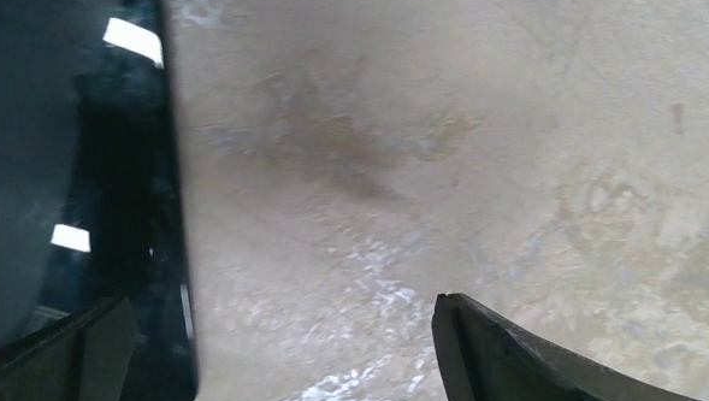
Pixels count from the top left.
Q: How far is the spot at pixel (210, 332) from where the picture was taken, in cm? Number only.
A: 17.8
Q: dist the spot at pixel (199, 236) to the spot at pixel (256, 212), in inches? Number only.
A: 0.8
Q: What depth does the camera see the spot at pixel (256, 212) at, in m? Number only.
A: 0.169
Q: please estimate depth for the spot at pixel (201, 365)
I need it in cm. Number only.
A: 18.1
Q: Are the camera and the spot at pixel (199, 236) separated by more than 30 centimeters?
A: no
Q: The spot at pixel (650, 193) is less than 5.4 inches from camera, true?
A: no
